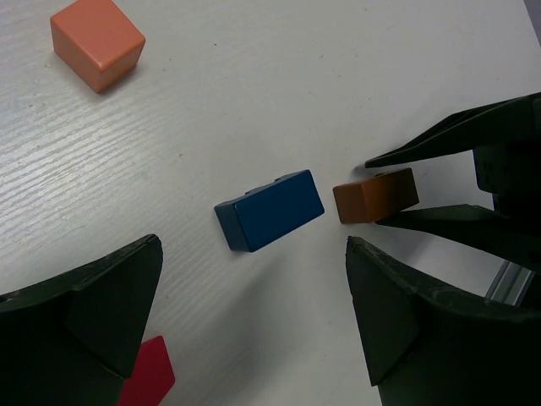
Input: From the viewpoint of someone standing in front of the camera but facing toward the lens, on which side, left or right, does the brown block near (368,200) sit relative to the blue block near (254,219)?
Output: left
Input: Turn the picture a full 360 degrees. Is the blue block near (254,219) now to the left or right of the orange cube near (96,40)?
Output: right
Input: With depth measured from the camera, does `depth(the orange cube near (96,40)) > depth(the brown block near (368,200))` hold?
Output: no
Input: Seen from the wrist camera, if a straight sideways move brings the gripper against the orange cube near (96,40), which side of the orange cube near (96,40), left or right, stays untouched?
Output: left
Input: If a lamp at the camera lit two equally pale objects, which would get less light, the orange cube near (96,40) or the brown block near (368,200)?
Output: the brown block
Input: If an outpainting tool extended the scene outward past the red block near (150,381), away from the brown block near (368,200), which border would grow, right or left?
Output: left
